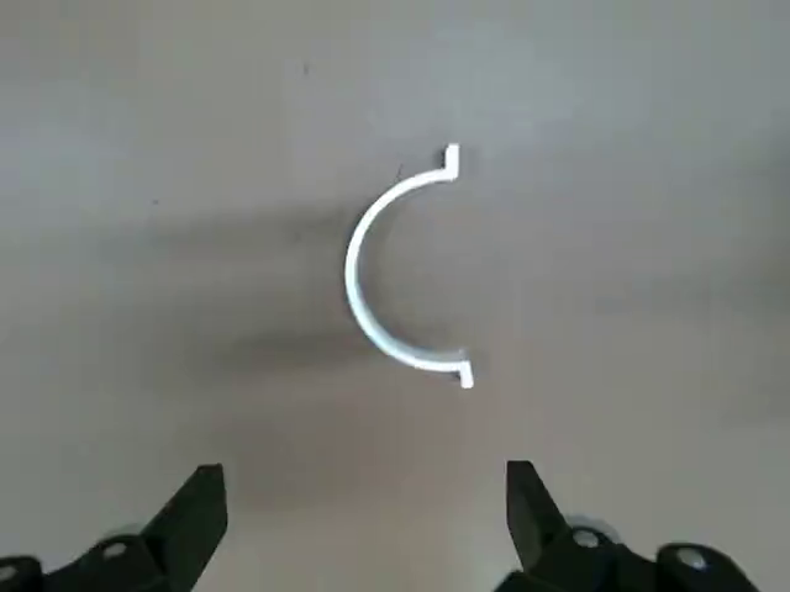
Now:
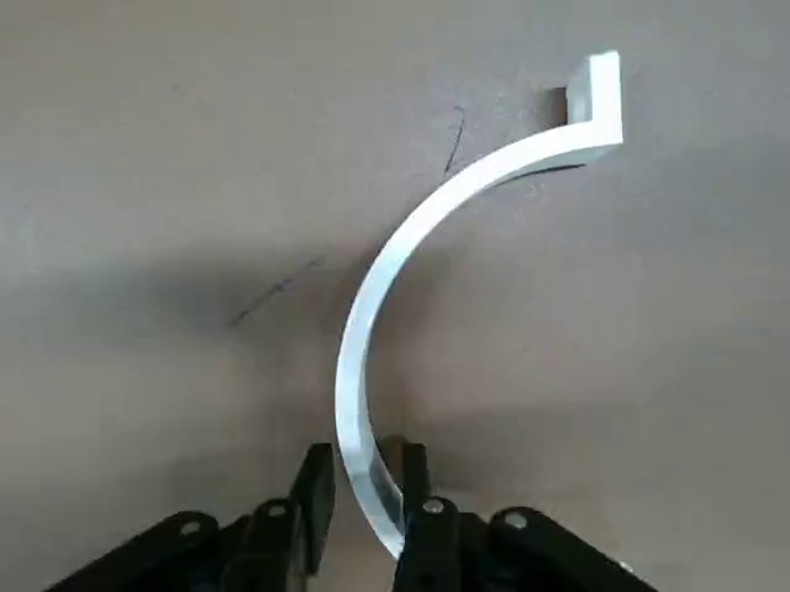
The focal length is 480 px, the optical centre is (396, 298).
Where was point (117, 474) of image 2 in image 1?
[249, 296]
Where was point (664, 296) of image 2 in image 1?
[480, 238]
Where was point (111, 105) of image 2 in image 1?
[261, 142]
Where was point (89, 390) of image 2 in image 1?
[241, 259]
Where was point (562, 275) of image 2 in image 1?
[439, 226]
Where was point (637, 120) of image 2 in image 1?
[472, 166]
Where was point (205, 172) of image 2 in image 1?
[297, 172]
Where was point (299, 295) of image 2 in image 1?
[332, 226]
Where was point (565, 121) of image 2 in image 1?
[444, 164]
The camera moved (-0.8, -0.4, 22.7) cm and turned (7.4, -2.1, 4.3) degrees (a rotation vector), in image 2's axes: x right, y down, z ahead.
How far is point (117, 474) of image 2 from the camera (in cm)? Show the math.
Same point in image 1: (249, 296)
Lens distortion: small
Without the rotation = (249, 296) rotated by (-7.4, 2.1, -4.3) degrees = (269, 368)
Parallax in x = 269 - 117 = 152 px
Pixels from centre = 269 - 396 = -127 px
Depth = (focal length · move right - pixels from centre · move ahead) / parallax = (480 · (-0.8) - (-127) · 22.7) / 152 = (-384 - (-2882.9)) / 152 = 2498.9 / 152 = 16.4 cm
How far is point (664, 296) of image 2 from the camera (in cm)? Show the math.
Same point in image 1: (480, 238)
Lens distortion: small
Without the rotation = (480, 238) rotated by (-7.4, 2.1, -4.3) degrees = (495, 293)
Parallax in x = 495 - 664 = -169 px
Pixels from centre = 495 - 396 = 99 px
Depth = (focal length · move right - pixels from centre · move ahead) / parallax = (480 · (-0.8) - 99 · 22.7) / (-169) = (-384 - 2247.3) / (-169) = -2631.3 / (-169) = 15.6 cm
